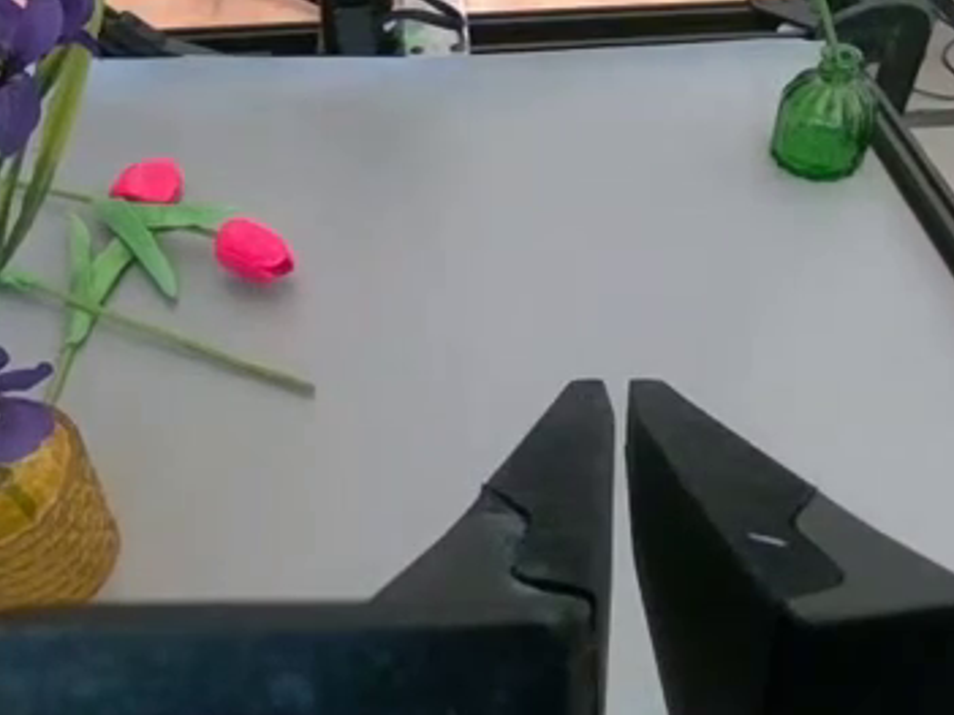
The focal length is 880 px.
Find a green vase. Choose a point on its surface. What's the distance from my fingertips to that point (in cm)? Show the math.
Where the fingertips would meet: pixel (622, 416), depth ≈ 10.9 cm
Green vase: pixel (833, 96), depth ≈ 57.1 cm
Forward = object depth − fingertip depth = 57.1 − 10.9 = 46.2 cm
Right of the fingertips ≈ 18.3 cm
Down from the fingertips ≈ -13.0 cm
Distance = √(forward² + right² + down²) = √(46.2² + 18.3² + (-13.0)²) = 51.4 cm
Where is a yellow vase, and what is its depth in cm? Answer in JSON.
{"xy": [9, 536], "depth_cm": 32.7}
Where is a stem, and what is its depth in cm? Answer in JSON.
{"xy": [39, 289], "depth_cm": 50.3}
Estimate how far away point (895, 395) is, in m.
0.47
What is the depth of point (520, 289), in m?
0.52
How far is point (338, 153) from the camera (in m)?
0.60
